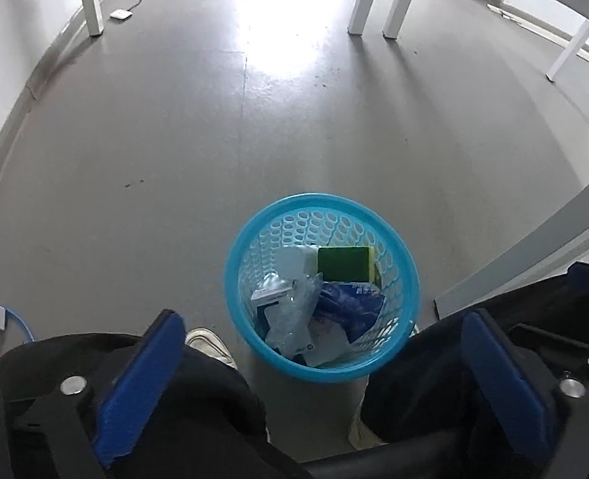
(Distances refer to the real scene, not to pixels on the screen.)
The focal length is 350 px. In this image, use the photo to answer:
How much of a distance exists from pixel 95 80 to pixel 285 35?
658mm

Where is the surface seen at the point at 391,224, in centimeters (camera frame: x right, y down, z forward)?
(22.4, -3.5, 79.1)

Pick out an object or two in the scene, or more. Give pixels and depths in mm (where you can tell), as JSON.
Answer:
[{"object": "blue wrapper", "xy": [347, 304], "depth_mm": 522}, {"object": "blue mesh basket", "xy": [255, 241]}]

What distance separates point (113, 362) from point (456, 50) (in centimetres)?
161.0

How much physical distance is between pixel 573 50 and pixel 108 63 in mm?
1976

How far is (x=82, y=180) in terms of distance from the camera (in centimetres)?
73.2

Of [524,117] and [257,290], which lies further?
[524,117]

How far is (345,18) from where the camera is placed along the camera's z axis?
1.198 meters

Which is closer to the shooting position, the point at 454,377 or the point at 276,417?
the point at 454,377

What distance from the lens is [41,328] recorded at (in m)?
0.571

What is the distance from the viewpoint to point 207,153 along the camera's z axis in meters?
0.813

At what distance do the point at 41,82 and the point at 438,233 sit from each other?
128.0cm

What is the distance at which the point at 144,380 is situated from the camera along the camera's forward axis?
88 mm

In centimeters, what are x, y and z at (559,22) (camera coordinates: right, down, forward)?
(187.0, -153.3, 160.7)

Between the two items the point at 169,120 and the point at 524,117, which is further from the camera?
the point at 524,117

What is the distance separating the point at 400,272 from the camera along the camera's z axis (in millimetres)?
489

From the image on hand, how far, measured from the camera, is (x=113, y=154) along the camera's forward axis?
77.7 centimetres

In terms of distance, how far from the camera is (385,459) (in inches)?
8.98
